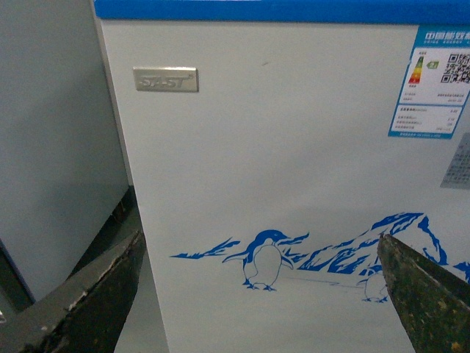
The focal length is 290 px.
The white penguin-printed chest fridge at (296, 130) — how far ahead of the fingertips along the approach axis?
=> 23.0 centimetres
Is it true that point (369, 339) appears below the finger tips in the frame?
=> yes
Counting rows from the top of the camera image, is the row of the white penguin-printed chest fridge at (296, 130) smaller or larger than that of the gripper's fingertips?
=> smaller
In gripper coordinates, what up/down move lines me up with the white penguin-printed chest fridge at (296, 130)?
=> down: 4.4 centimetres
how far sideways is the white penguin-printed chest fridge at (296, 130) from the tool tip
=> right: 5.9 centimetres
